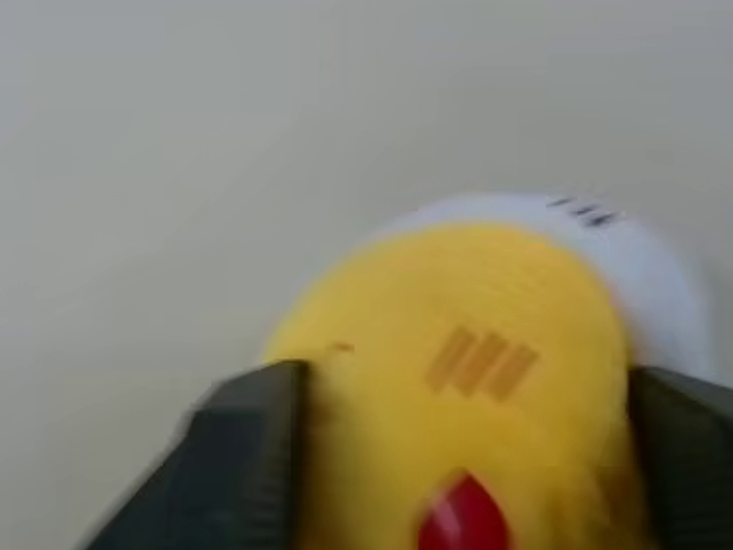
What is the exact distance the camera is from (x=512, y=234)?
0.350 ft

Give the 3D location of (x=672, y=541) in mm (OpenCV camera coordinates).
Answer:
(32, 28, 79)

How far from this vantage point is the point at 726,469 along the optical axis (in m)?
0.070

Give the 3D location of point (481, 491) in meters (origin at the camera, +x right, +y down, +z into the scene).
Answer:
(0.012, 0.023, 0.082)

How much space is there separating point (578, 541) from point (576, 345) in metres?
0.024

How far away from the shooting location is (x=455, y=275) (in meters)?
0.100

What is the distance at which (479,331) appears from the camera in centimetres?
9.4

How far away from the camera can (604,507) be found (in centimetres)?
8.4

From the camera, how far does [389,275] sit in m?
0.104

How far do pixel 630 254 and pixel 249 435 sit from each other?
70 mm

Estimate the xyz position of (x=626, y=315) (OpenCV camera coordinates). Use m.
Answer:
(0.035, 0.005, 0.104)

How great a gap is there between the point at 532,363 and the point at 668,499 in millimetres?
21

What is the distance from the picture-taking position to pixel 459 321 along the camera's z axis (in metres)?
0.095

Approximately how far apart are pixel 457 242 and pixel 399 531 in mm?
40

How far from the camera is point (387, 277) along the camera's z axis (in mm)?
104

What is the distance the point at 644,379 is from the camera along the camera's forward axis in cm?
9.1
